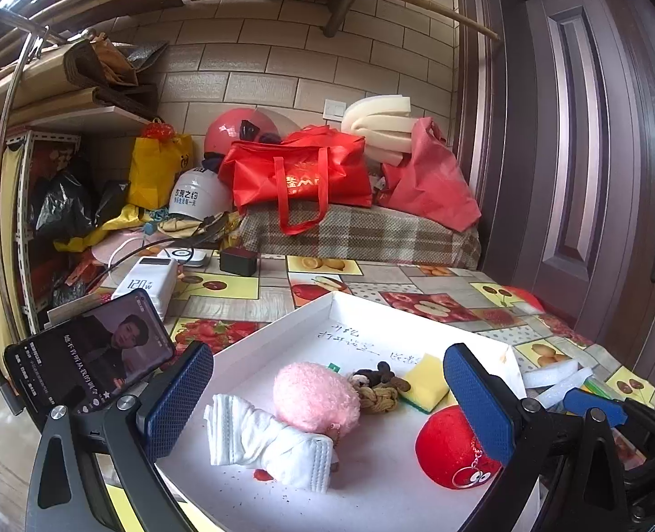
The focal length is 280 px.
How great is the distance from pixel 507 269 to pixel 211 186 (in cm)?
103.8

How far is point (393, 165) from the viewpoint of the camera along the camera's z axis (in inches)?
34.38

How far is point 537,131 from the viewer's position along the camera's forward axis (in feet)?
2.40

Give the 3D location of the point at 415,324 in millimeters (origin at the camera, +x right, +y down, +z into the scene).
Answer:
(109, 71, 327)

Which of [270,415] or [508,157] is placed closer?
[270,415]

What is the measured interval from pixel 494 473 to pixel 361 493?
0.300 feet

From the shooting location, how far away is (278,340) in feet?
0.90

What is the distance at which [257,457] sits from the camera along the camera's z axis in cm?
12.8

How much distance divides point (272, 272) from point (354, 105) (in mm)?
593

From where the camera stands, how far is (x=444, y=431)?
0.15 metres

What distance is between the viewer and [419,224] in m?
0.77

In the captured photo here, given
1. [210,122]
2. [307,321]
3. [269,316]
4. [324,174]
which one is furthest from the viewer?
[210,122]

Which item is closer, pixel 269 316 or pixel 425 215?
pixel 269 316

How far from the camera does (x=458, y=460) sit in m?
0.13

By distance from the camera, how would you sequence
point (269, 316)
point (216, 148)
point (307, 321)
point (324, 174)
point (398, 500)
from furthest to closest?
point (216, 148) → point (324, 174) → point (269, 316) → point (307, 321) → point (398, 500)

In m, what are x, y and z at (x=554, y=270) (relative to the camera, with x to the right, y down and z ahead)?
(0.746, 0.011, 0.695)

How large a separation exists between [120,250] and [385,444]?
75.0 centimetres

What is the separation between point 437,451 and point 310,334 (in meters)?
0.21

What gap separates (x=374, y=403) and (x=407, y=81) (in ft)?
4.02

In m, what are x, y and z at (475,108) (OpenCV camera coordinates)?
(0.561, -0.599, 0.826)

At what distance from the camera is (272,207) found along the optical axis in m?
0.71

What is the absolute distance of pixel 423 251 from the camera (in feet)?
2.58

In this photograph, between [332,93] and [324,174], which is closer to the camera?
[324,174]
